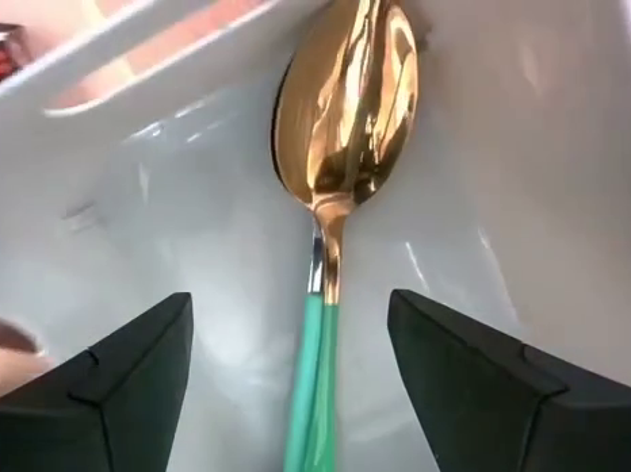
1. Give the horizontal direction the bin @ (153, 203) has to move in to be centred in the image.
right
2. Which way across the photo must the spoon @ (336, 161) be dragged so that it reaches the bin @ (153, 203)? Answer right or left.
left
